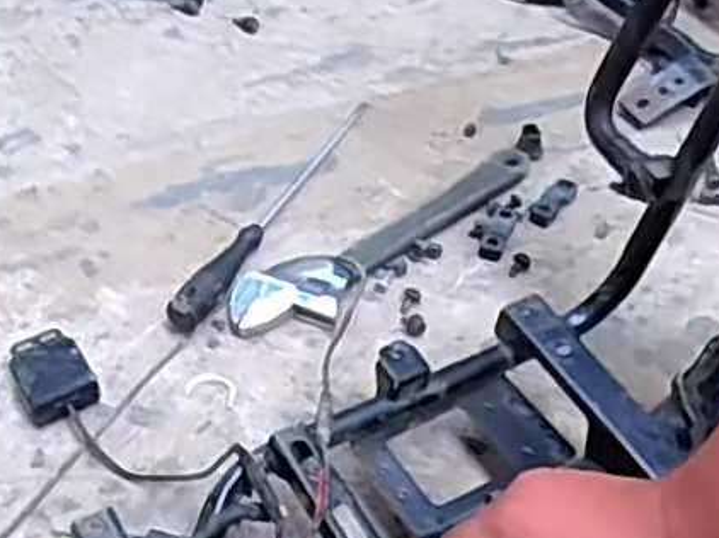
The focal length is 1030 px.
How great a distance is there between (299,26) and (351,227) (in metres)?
0.28

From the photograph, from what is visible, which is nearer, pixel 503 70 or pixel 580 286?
pixel 580 286

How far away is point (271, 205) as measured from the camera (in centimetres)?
84.0

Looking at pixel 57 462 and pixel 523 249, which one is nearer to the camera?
pixel 57 462

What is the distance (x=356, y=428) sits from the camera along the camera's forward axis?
616 mm

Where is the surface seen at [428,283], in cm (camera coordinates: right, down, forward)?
(5.2, 1.1, 78.3)

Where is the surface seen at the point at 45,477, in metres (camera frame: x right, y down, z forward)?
(-0.206, 0.136, 0.657)

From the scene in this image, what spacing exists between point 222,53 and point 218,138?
12.4cm

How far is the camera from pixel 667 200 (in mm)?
631

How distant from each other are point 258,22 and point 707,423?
60.4cm

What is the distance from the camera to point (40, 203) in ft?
2.75

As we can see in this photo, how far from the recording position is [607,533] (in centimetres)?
43.0

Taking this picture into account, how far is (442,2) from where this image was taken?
1.04 meters

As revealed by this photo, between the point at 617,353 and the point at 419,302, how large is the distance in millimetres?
145

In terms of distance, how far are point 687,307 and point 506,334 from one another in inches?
6.90

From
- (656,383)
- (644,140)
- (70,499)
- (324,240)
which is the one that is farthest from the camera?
(644,140)

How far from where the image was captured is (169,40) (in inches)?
39.33

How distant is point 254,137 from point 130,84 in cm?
13.9

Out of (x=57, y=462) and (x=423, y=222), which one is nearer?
(x=57, y=462)

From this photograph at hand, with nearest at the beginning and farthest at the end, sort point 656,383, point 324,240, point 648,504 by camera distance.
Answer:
1. point 648,504
2. point 656,383
3. point 324,240

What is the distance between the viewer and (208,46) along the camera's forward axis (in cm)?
99.3

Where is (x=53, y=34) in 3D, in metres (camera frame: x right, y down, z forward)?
(-0.299, -0.229, 1.005)

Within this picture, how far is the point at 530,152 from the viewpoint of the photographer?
88.1cm
